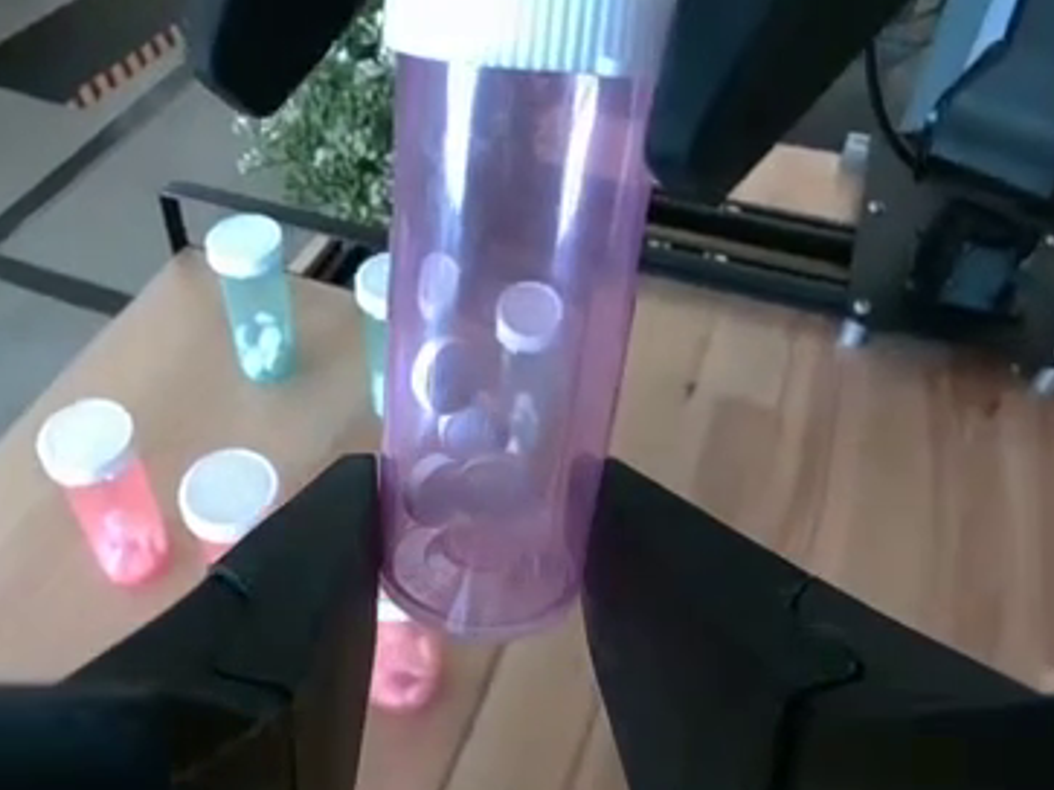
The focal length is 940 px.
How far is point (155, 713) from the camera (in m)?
0.035
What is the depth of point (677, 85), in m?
0.075
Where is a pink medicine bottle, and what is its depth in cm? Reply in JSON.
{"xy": [527, 45], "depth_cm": 8.0}
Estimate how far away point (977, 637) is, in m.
0.423
